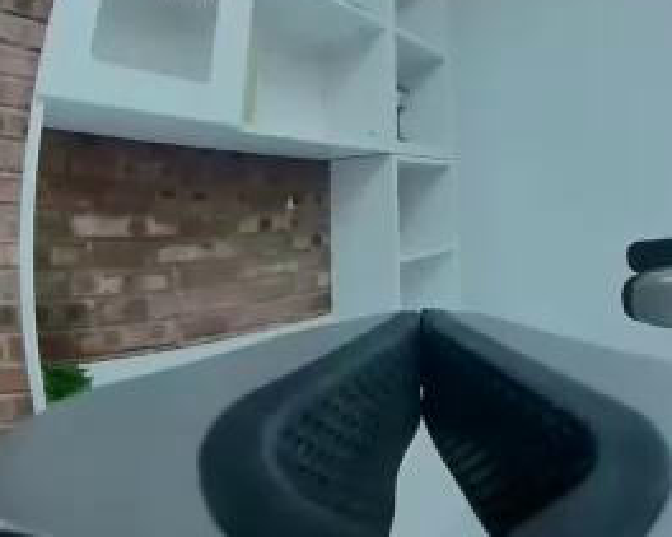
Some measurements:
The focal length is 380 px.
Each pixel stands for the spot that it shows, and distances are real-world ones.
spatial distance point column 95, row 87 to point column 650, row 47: 123.9 cm.
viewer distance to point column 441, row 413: 11.2 cm.
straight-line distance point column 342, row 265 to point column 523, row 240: 51.4 cm.
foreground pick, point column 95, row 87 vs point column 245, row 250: Point column 95, row 87.
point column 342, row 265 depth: 108.7 cm.
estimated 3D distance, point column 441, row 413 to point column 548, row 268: 105.0 cm.
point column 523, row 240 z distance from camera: 103.4 cm.
